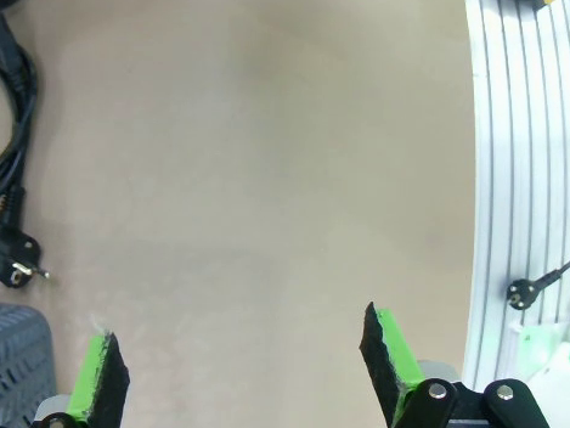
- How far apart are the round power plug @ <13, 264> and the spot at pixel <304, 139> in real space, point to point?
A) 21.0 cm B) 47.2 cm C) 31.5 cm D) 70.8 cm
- A
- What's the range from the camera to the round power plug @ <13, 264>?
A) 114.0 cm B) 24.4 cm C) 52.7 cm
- B
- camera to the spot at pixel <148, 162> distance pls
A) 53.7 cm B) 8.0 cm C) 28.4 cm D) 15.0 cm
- C
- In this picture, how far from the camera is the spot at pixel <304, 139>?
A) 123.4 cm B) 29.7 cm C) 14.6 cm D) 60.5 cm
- B
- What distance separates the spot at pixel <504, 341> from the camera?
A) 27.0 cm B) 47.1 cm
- B
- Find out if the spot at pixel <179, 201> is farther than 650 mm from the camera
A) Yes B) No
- B
